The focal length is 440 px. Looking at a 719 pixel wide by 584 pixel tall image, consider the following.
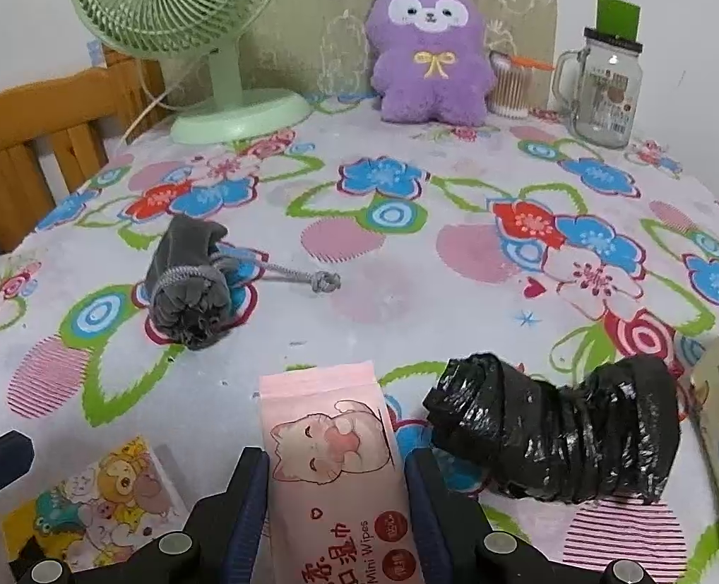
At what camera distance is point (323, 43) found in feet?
1.748

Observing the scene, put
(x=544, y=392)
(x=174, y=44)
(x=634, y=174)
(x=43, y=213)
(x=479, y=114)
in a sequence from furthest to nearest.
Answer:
(x=43, y=213) → (x=479, y=114) → (x=634, y=174) → (x=174, y=44) → (x=544, y=392)

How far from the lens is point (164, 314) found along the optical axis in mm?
189

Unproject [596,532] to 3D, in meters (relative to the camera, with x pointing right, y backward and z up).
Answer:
(0.092, -0.128, -0.087)

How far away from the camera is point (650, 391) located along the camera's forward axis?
13.1 centimetres

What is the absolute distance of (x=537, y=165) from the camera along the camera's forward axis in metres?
0.377

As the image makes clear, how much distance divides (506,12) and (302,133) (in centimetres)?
33.8

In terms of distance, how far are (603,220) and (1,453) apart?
0.394 meters

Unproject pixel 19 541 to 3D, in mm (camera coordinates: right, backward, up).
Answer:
(-122, -100, -85)

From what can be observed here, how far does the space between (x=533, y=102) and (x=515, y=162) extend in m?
0.235

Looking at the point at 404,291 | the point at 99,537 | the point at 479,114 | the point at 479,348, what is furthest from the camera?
the point at 479,114

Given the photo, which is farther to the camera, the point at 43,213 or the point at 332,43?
the point at 43,213

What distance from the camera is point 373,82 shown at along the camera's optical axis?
46.5 cm

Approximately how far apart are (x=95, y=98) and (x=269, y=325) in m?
0.579

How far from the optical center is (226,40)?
0.367m

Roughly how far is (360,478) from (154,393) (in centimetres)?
12.2

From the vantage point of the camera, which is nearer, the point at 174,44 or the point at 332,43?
the point at 174,44

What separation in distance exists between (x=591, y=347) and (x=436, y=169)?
0.214 meters

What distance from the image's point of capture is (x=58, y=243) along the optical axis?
300 mm

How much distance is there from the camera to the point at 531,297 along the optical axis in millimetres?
230

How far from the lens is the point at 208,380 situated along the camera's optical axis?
0.190 meters

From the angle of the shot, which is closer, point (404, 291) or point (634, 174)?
point (404, 291)

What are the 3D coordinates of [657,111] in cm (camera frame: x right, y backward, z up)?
(46.5, -52.2, 30.0)
